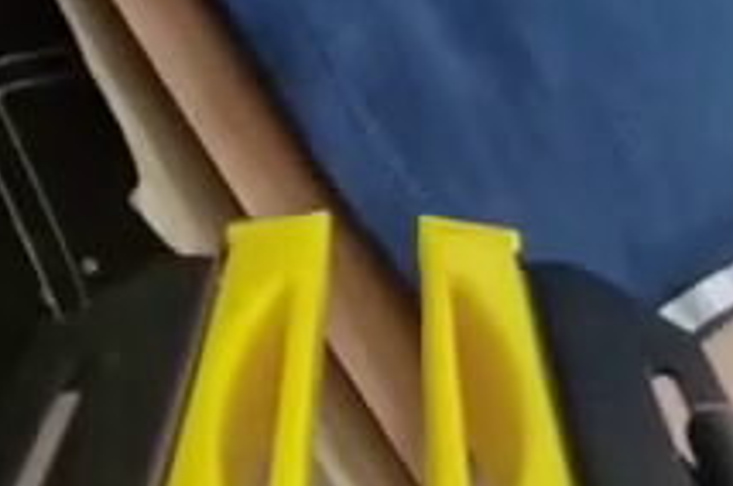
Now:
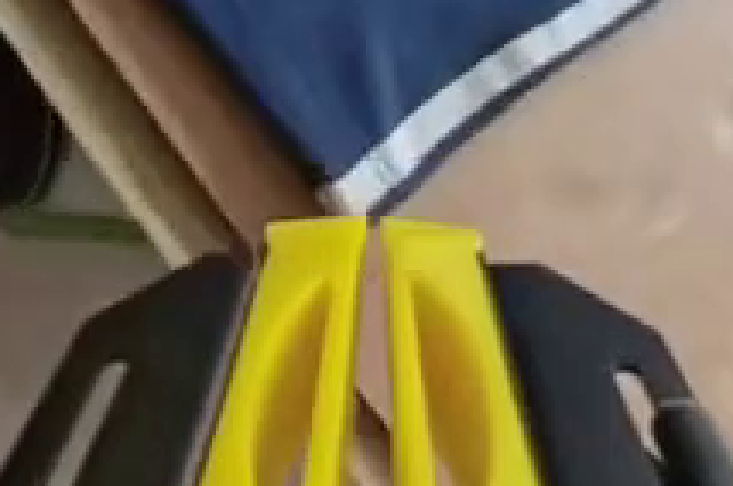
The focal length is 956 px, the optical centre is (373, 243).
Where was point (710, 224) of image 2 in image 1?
out of view
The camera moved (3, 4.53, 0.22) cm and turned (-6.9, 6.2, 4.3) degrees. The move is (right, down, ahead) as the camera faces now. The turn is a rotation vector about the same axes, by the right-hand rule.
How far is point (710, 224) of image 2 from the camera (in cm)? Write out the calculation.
In image 1: out of view, so can't triangulate
Depth: about 42.2 cm
